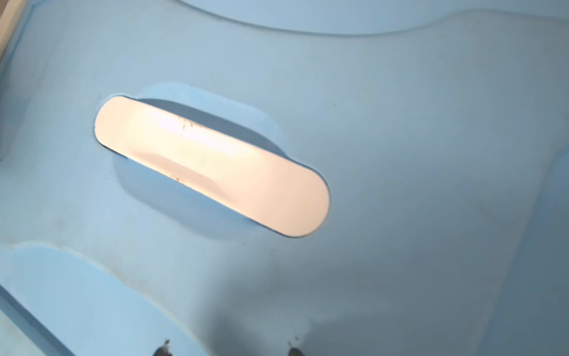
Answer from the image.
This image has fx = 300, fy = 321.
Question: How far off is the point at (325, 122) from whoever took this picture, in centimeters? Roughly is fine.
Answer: 11 cm

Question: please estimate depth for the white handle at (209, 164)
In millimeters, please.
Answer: 117 mm

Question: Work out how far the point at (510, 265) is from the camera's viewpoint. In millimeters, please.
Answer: 95 mm

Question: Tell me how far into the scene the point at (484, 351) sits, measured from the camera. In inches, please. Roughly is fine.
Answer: 4 in

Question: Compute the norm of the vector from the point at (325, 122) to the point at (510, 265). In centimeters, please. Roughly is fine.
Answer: 6 cm

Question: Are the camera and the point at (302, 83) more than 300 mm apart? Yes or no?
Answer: no

